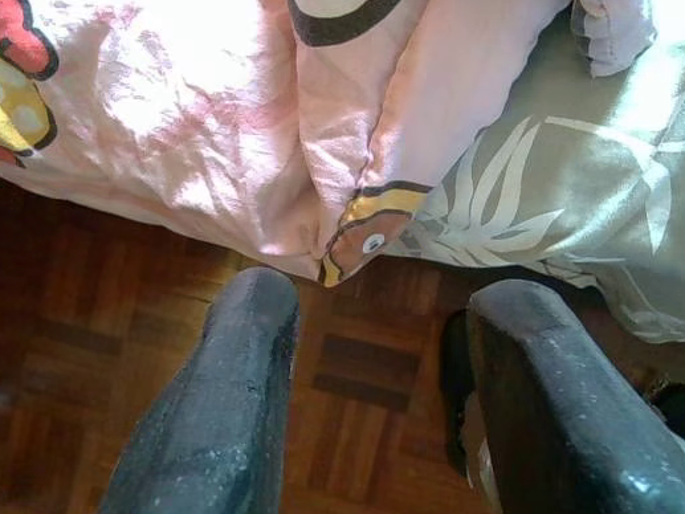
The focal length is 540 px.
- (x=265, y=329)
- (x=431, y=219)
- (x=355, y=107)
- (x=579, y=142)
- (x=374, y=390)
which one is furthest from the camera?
(x=374, y=390)

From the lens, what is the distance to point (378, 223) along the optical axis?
20.6cm

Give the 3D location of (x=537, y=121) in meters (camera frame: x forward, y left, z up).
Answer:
(0.215, -0.078, 0.054)

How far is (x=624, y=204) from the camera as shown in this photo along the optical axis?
22.2 cm

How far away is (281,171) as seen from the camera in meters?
0.203

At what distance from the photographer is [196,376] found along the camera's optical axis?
65mm

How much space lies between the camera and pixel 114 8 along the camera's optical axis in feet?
0.668

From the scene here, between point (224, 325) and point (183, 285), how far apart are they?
618mm

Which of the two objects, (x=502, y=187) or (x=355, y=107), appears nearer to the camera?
(x=355, y=107)

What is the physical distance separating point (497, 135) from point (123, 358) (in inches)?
23.67

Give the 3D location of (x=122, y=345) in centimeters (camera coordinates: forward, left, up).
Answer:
(68.0, 28.1, -11.3)

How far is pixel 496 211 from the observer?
0.236 meters

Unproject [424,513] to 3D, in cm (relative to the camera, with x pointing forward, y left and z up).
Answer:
(65.1, -10.2, -31.8)

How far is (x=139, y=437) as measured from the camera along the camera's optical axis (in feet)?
0.198

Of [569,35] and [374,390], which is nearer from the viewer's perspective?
[569,35]

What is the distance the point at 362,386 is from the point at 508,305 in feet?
1.903

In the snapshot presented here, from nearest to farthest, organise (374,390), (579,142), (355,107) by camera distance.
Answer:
(355,107) < (579,142) < (374,390)

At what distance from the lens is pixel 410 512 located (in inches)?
25.63

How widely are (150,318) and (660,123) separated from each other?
60.7cm

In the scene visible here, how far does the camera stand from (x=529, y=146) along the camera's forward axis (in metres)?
0.219

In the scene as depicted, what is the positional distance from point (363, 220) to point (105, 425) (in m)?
0.627

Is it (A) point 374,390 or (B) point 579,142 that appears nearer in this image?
(B) point 579,142

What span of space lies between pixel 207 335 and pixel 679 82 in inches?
8.19
